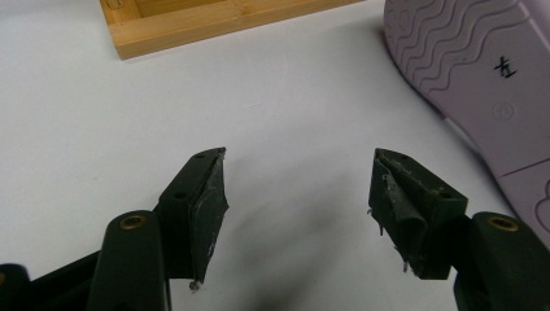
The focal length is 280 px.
**Question:** If you stretched a string from the spot at (232, 125) straight to the spot at (269, 259), how long would it be?
1: 0.068 meters
2: 0.028 meters
3: 0.044 meters
**Answer:** 1

**Question:** Going by depth from the camera, is the spot at (348, 227) the nearer one relative to the spot at (472, 257)?
1: Yes
2: No
**Answer:** 2

**Question:** Let me know the depth of the spot at (433, 170).
1: 0.212 meters
2: 0.139 meters
**Answer:** 2

**Question:** Depth to the spot at (232, 125), please.
1: 0.144 meters
2: 0.078 meters
**Answer:** 1

**Question:** Distance of the spot at (221, 290) from the lens?
1: 0.319 meters
2: 0.060 meters
3: 0.183 meters
4: 0.105 meters
**Answer:** 4

**Question:** How far away does the spot at (393, 266) sit from the point where this was shot?
1: 0.055 meters
2: 0.114 meters
**Answer:** 2

**Question:** Could you estimate how far the spot at (269, 259) is from the camera?
1: 0.112 meters
2: 0.053 meters
**Answer:** 1

